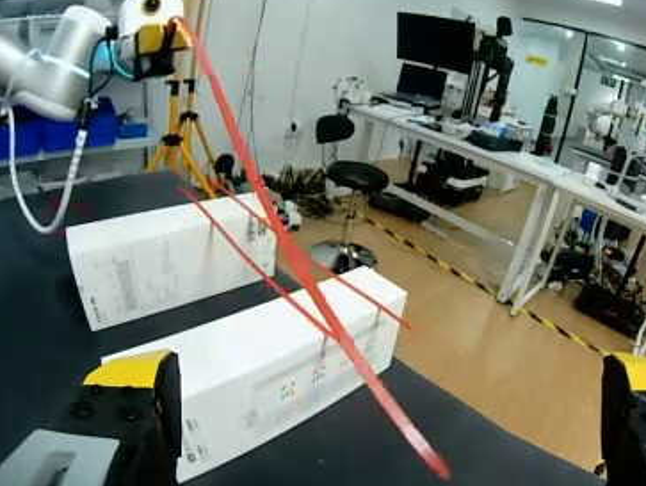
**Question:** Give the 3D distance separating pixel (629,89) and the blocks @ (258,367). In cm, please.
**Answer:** Looks like 546.1 centimetres.

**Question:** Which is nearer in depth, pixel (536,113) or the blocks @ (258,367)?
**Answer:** The blocks @ (258,367) is closest.

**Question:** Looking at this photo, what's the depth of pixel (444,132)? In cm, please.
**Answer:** Pixel (444,132) sits about 190.9 centimetres away.

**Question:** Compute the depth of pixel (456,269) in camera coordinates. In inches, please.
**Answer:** 83.6 inches.

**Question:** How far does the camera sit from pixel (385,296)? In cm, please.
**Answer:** Roughly 35.4 centimetres.

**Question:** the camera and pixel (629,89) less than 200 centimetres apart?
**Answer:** No

